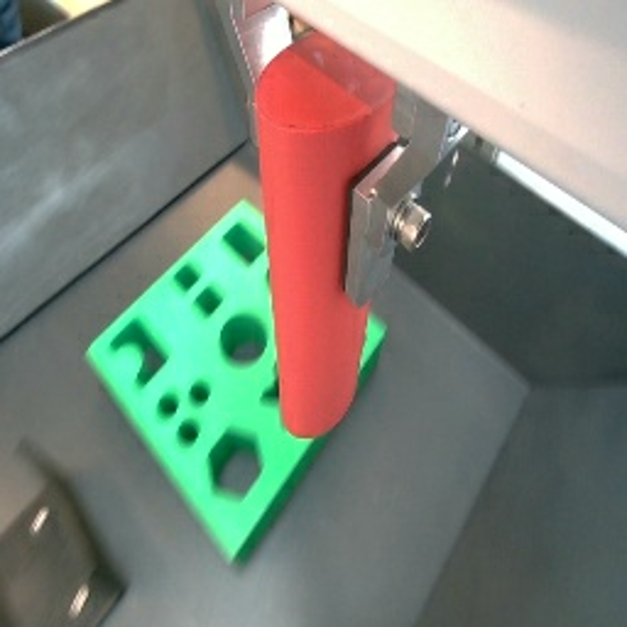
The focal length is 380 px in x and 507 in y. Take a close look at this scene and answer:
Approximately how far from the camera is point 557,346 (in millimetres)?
407

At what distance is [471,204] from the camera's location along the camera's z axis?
42.3 centimetres

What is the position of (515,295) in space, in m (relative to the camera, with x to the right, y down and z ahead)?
(0.231, -0.015, 0.420)

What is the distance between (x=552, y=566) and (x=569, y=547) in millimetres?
19

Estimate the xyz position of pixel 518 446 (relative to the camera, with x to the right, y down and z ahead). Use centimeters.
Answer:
(22.4, 10.6, 40.2)

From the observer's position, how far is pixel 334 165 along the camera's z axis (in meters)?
0.114

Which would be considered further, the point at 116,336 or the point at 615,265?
the point at 116,336

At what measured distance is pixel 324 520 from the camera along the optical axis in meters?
0.383

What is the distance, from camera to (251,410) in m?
0.378

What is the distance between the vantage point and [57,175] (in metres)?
0.489

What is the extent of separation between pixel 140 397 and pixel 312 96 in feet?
1.101

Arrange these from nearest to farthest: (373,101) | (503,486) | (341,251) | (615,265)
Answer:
(373,101) < (341,251) < (615,265) < (503,486)

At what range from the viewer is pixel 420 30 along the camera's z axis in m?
0.072

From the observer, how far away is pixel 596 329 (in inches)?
14.69

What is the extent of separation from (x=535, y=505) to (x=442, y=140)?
347 millimetres

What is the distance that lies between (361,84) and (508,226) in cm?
34.9

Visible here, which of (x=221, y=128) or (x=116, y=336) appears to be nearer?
(x=116, y=336)

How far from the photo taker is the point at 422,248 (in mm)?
484

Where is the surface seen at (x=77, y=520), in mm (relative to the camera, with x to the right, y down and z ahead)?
(-202, 137, 334)

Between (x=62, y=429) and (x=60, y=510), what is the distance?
0.110 meters

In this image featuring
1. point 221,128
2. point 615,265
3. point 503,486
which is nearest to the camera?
point 615,265

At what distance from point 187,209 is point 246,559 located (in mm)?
370

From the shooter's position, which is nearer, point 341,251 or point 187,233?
point 341,251
